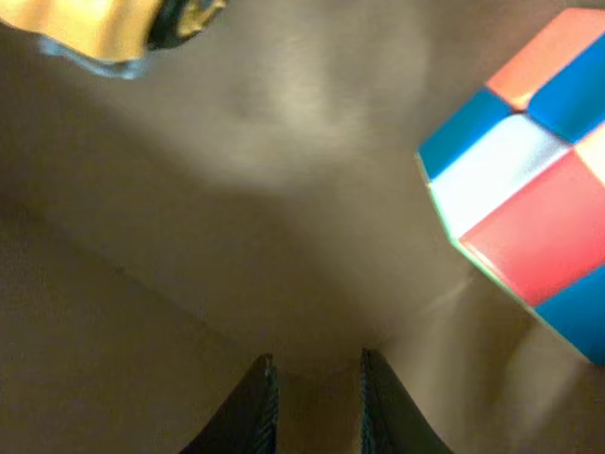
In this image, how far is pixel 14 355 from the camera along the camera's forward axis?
0.120 metres

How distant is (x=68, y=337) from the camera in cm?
13.2

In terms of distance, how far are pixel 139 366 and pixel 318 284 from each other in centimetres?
6.8

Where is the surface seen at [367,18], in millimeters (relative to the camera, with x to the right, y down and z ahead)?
(17, -54, 105)

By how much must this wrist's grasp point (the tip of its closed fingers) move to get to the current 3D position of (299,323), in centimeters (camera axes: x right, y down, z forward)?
(-0.2, 0.3, 6.5)

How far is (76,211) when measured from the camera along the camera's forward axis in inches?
5.64

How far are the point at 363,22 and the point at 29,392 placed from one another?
13.9 centimetres

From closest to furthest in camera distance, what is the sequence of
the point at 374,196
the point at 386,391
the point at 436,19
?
1. the point at 386,391
2. the point at 436,19
3. the point at 374,196

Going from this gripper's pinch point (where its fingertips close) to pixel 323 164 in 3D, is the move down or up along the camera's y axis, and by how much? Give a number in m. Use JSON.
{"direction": "up", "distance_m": 0.054}

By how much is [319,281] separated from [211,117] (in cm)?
6.8

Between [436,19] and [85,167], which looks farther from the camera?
[85,167]

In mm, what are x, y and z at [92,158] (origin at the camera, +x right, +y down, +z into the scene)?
(-68, -22, 132)

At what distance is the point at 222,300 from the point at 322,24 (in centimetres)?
10.3

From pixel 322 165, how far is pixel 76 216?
0.292ft

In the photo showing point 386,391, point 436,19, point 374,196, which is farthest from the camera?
point 374,196

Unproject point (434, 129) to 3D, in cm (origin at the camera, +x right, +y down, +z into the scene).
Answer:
(3.8, -2.8, 11.7)

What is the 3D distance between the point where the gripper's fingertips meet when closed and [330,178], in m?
0.060

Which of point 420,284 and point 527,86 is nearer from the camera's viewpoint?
point 527,86

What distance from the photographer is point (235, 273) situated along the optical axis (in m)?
0.150

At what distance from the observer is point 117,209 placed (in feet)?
0.464

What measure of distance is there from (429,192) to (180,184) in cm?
8.0

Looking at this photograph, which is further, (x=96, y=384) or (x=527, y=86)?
(x=96, y=384)

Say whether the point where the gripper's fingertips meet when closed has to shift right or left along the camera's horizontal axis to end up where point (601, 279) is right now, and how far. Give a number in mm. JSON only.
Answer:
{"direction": "right", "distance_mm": 59}

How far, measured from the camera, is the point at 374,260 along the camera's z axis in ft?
0.466

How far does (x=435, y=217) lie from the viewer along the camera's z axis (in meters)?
0.132

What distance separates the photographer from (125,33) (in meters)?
0.079

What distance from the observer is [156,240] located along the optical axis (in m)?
0.146
